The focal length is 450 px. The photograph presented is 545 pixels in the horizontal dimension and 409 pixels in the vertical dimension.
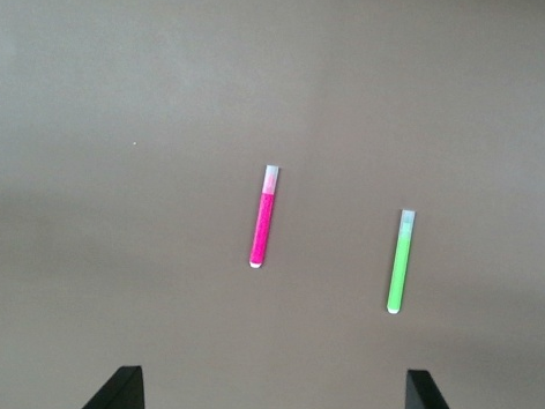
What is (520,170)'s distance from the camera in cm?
51.7

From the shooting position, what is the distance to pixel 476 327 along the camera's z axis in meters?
0.54

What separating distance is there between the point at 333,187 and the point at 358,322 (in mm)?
179

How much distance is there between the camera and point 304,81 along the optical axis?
556 millimetres

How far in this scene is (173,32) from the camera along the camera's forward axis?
0.58 m

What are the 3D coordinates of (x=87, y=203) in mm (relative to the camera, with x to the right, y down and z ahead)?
(-249, 0, 625)

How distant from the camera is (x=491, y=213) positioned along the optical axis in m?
0.53

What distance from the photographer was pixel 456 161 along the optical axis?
20.87 inches

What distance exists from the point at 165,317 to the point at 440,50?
493 millimetres

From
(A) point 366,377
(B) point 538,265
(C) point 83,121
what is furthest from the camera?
(C) point 83,121

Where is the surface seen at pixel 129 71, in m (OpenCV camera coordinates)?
(-0.183, -0.172, 0.597)

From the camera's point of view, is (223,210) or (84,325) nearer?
(223,210)

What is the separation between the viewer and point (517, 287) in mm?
529

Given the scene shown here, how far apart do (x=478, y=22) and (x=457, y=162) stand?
0.17 meters

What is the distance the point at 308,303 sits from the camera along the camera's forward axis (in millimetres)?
580

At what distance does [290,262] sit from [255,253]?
4.7cm

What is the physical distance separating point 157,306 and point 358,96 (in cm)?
38.5

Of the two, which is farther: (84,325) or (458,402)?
(84,325)

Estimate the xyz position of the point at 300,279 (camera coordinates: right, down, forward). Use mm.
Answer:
(38, 97, 579)

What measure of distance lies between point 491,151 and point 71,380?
651mm

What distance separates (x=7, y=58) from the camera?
2.057ft

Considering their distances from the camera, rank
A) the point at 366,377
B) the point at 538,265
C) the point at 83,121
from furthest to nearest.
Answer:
the point at 83,121 > the point at 366,377 > the point at 538,265
